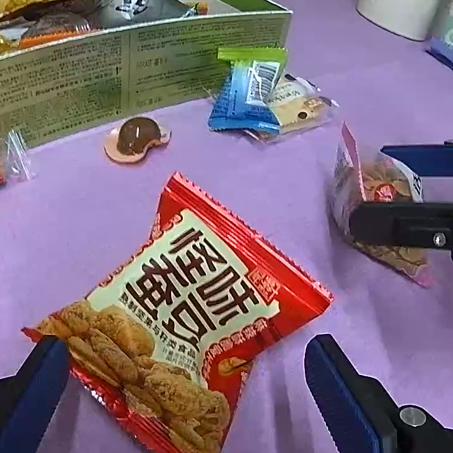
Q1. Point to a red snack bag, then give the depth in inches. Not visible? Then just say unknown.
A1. [204, 300], 5.2 inches

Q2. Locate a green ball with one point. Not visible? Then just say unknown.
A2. unknown

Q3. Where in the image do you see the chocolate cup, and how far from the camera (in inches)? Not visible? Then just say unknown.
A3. [136, 139], 8.8 inches

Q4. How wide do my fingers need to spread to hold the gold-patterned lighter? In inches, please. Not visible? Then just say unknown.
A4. unknown

